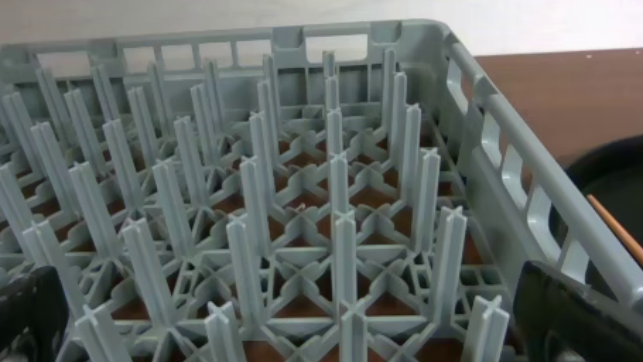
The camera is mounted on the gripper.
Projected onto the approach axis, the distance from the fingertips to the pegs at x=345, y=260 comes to 11.0 centimetres.
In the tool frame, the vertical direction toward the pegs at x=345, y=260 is down.
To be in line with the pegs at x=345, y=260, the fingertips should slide 2.7 centimetres to the right.
